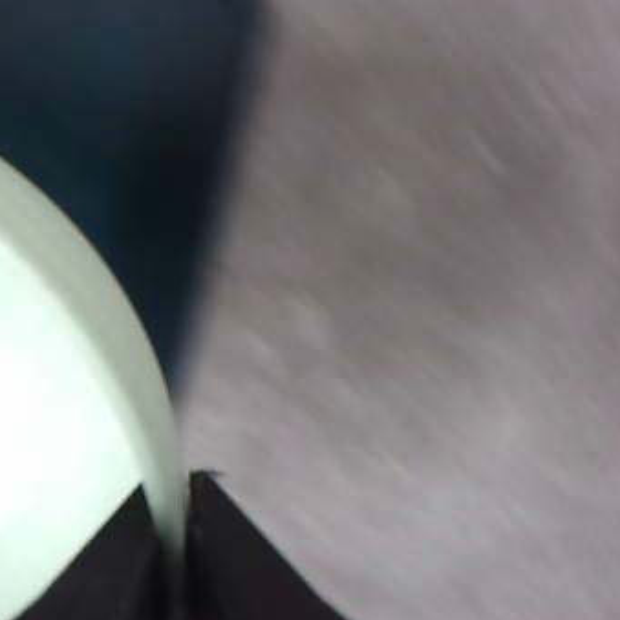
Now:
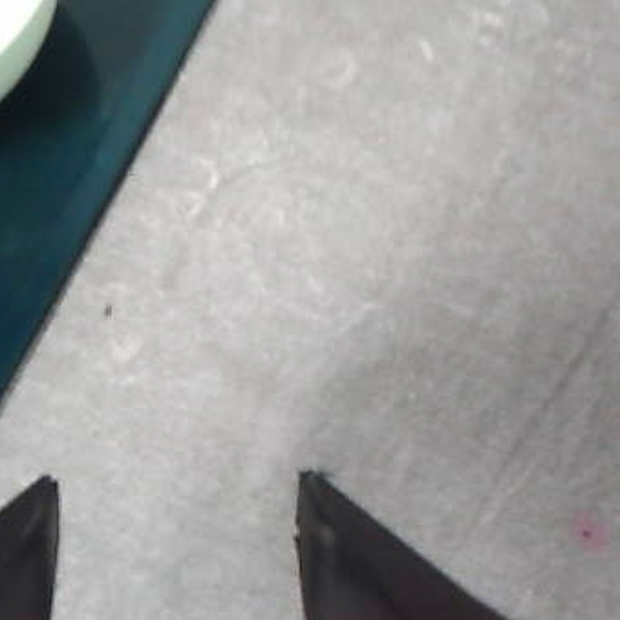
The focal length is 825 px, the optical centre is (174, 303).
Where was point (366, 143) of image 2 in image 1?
[444, 303]
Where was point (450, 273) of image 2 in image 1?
[562, 448]
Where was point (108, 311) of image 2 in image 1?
hidden
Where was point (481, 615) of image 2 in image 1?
on the gripper
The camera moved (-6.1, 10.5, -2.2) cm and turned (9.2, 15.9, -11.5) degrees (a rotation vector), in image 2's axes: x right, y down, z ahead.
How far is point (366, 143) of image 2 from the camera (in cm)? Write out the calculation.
Match in image 1: (444, 303)
Lens distortion: small
With the camera's turn undone = (444, 303) rotated by (-9.2, -15.9, 11.5) degrees = (191, 463)
Parallax in y = 463 − 143 = 320 px
Pixels from centre = 463 − 303 = 160 px
Depth = (focal length × move down − pixels from centre × move ahead) / parallax = (825 × 10.5 − 160 × (-2.2)) / 320 = (8662.5 − (-352)) / 320 = 9014.5 / 320 = 28.2 cm
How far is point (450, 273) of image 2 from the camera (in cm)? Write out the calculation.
Match in image 1: (562, 448)
Lens distortion: small
With the camera's turn undone = (562, 448) rotated by (-9.2, -15.9, 11.5) degrees = (274, 623)
Parallax in y = 623 − 273 = 350 px
Pixels from centre = 623 − 303 = 320 px
Depth = (focal length × move down − pixels from centre × move ahead) / parallax = (825 × 10.5 − 320 × (-2.2)) / 350 = (8662.5 − (-704)) / 350 = 9366.5 / 350 = 26.8 cm
